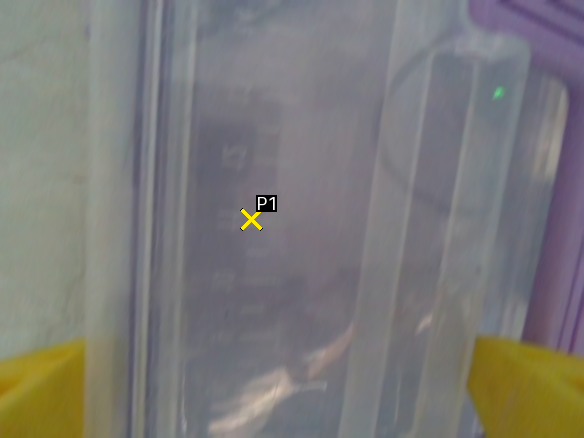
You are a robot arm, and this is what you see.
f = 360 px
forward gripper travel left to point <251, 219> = 4 inches
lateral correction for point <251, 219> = left
